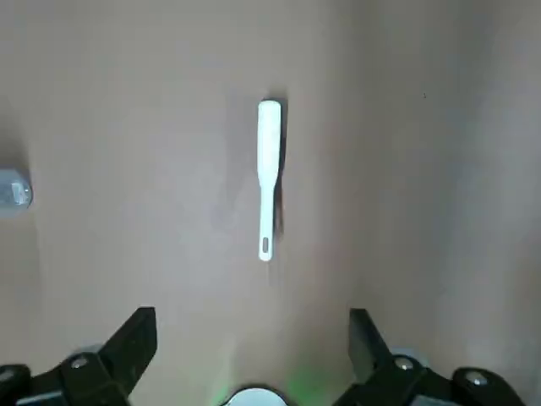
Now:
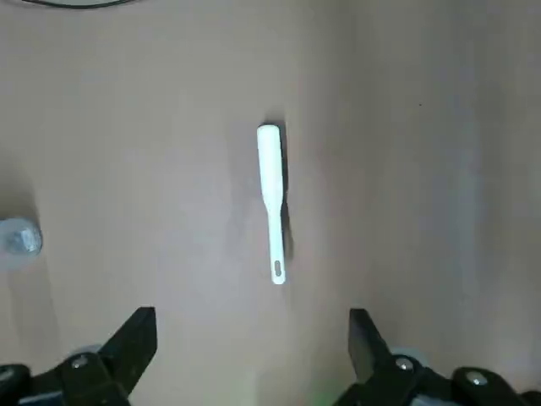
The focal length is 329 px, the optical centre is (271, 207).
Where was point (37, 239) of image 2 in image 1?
[27, 193]
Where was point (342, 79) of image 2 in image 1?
[349, 62]
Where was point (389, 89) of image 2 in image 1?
[395, 77]
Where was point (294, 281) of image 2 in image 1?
[281, 260]
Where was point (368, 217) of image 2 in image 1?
[360, 204]
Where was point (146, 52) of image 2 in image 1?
[153, 13]
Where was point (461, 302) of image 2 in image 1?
[441, 296]
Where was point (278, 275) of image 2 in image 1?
[265, 251]
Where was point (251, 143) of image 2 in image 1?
[251, 116]
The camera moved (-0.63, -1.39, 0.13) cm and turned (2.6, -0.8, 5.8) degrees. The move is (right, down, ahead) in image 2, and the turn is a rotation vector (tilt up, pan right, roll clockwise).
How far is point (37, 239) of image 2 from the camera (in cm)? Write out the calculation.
Same point in image 1: (27, 193)
Lens distortion: small
With the camera's turn undone = (27, 193) rotated by (-2.6, 0.8, -5.8) degrees = (34, 232)
Disparity in y = 232 - 239 = -7 px, too small to triangulate
Estimated depth ≈ 64.3 cm
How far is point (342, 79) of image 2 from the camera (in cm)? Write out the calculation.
Same point in image 1: (349, 62)
Lens distortion: small
With the camera's turn undone = (349, 62) rotated by (-2.6, 0.8, -5.8) degrees = (338, 72)
Disparity in y = 72 - 79 = -7 px, too small to triangulate
Estimated depth ≈ 59.2 cm
